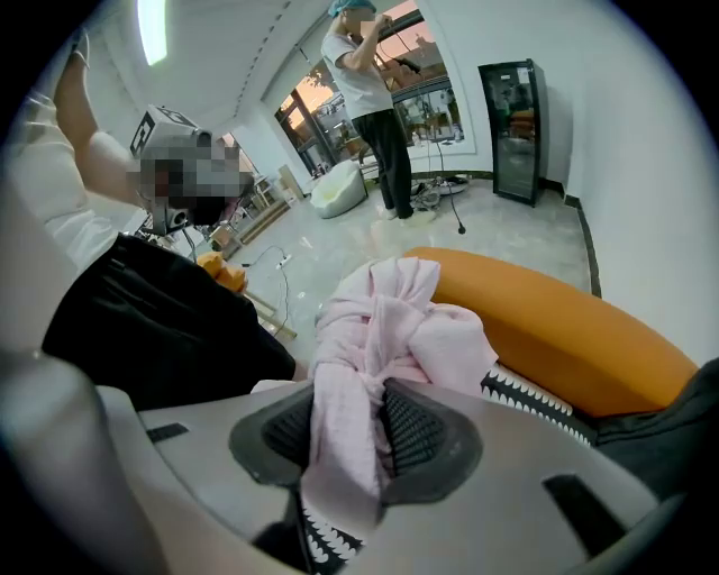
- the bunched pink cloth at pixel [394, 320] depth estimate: 112 millimeters
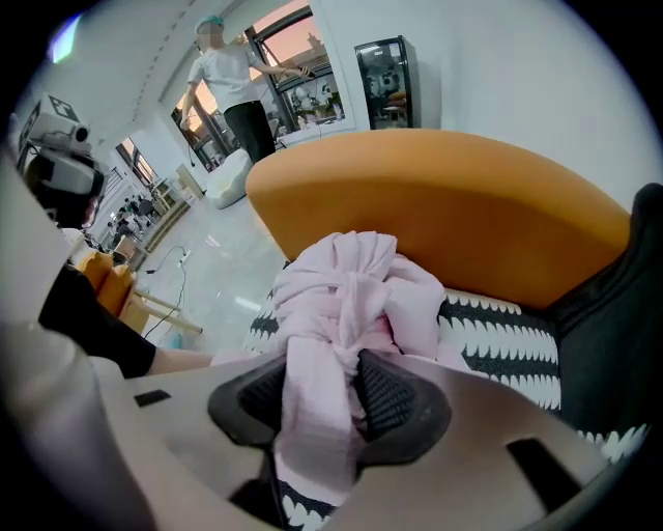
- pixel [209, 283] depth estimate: 943 millimeters
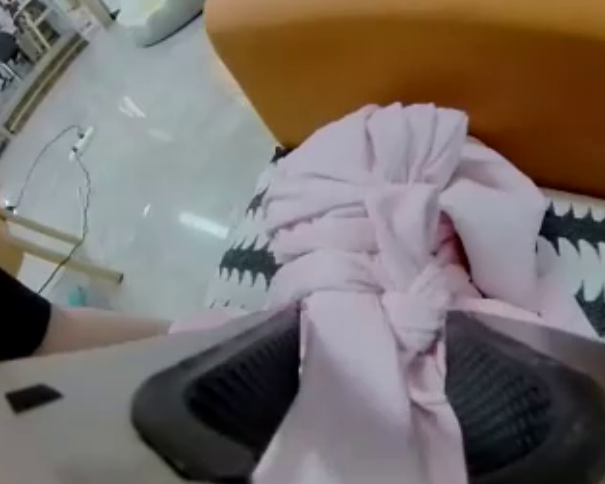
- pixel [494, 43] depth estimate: 103 millimeters
